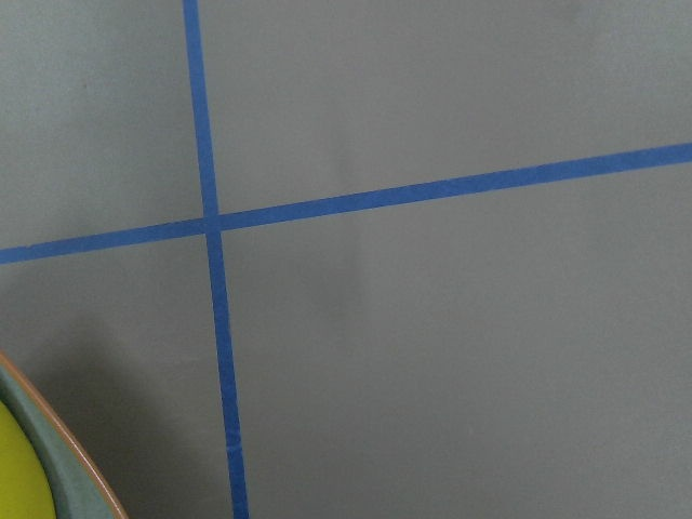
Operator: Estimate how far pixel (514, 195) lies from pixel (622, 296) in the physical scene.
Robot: 7.8 cm
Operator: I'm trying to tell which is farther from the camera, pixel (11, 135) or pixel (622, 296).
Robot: pixel (11, 135)
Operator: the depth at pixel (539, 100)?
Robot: 27.8 cm
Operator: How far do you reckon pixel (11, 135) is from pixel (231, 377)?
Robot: 22.7 cm
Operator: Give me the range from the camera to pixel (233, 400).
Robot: 30.7 cm
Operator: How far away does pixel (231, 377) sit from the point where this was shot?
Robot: 30.7 cm
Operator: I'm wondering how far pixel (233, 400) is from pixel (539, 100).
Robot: 25.0 cm
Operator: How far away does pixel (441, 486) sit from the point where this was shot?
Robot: 28.2 cm
